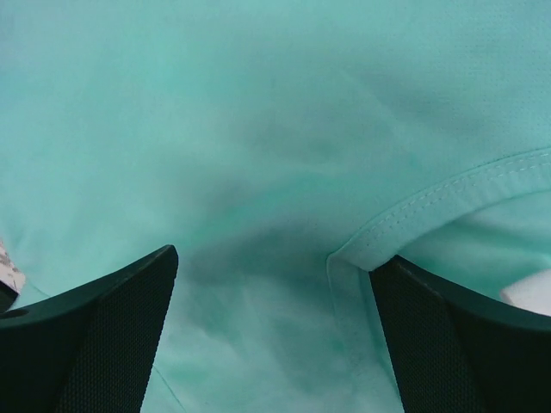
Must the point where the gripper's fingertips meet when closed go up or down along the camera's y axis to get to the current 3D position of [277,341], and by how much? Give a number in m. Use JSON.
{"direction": "down", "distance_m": 0.047}

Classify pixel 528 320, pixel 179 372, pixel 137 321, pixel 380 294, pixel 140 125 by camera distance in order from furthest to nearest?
pixel 179 372, pixel 140 125, pixel 380 294, pixel 137 321, pixel 528 320

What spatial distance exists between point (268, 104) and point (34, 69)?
0.450 feet

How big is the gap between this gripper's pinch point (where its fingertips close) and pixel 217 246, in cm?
3.3

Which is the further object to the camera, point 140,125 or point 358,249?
point 140,125

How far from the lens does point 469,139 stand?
12.0cm

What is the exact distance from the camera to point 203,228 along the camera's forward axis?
16.8 centimetres

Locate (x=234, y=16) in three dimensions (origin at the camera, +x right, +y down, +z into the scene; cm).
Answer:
(-1.7, -7.9, 13.6)

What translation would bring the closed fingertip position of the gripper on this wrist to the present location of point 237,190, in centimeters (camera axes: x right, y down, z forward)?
(-1.6, -2.8, 0.6)

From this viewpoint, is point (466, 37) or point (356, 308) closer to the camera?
point (466, 37)

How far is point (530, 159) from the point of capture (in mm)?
113

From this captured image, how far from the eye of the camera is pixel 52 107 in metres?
0.184

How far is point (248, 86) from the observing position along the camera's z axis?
142 millimetres

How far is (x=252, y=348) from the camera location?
0.178 metres

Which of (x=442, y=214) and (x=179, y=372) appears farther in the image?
(x=179, y=372)

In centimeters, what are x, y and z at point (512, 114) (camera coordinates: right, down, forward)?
(8.0, -3.2, 11.3)

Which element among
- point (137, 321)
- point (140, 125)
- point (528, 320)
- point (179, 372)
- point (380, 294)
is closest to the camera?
point (528, 320)

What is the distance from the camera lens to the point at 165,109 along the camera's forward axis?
0.523ft

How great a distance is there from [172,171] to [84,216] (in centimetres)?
7.3

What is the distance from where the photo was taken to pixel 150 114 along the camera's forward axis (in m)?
0.163

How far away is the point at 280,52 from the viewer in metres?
0.134

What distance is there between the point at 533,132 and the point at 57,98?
0.219m

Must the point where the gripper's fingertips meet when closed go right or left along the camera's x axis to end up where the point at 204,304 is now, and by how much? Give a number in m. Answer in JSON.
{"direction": "left", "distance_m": 0.037}

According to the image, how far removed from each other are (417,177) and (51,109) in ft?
0.629

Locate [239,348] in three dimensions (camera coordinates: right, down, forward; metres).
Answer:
(-0.019, 0.074, 0.181)

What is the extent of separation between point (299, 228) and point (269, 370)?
3.25 inches

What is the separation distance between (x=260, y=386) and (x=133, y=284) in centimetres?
11.3
